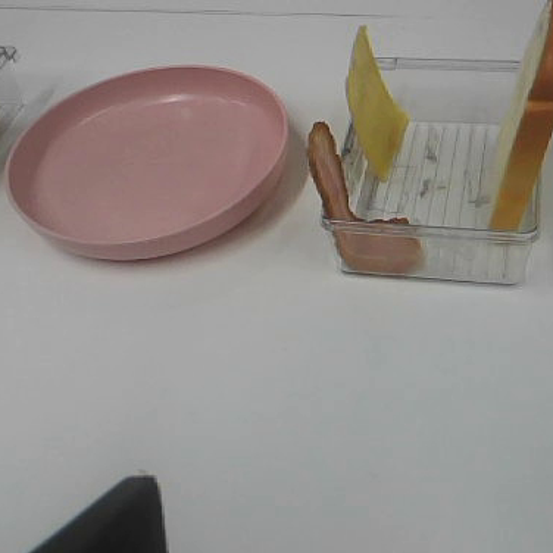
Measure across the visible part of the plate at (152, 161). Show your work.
Real size ≈ 19.9 cm
Opposite edges: (9, 191), (287, 135)
Apparent size = √((287 - 9)² + (191 - 135)²) = 284 px
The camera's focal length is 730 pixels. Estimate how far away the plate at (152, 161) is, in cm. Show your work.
Distance = focal length × real size / apparent size = 730 × 19.9 / 284 = 51.2 cm
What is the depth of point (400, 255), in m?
0.459
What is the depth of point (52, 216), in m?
0.523
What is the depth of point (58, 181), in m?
0.550
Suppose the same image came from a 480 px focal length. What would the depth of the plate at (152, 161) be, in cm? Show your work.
Distance = focal length × real size / apparent size = 480 × 19.9 / 284 = 33.6 cm
